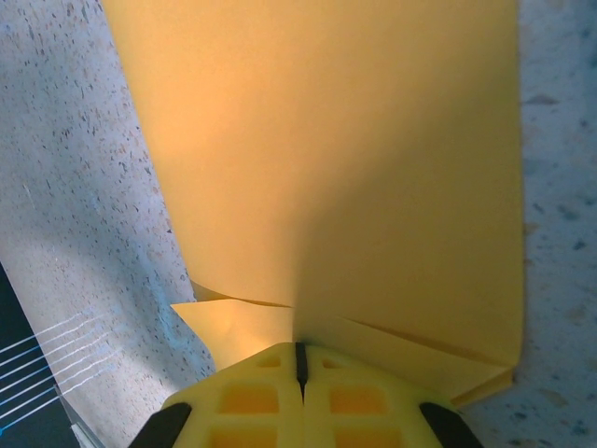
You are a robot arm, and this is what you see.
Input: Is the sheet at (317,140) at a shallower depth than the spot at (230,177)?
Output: yep
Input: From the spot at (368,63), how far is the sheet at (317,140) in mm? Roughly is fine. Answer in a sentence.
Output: It's about 17 millimeters.
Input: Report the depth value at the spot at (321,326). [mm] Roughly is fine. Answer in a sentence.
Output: The depth is 85 millimeters.
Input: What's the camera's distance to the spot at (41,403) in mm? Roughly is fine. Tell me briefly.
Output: Somewhere near 550 millimeters.
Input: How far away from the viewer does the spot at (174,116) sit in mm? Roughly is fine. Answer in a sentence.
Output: The camera is 95 millimeters from the spot at (174,116).
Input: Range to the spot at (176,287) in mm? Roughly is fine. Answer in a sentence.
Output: I'd estimate 133 millimeters.
